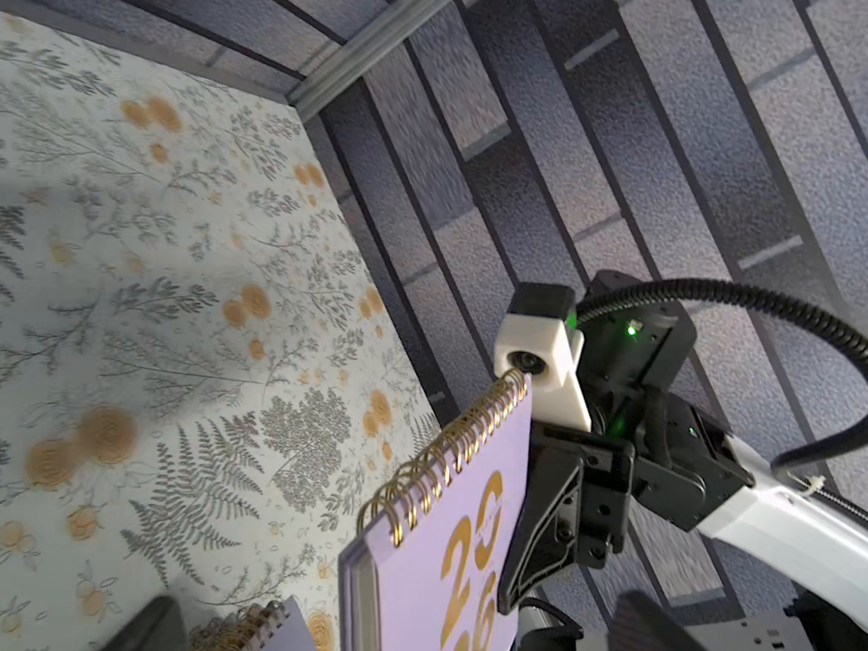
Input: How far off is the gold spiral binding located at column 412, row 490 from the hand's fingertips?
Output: around 1.9 in
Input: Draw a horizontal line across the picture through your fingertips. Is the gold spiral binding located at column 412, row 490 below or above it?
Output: above
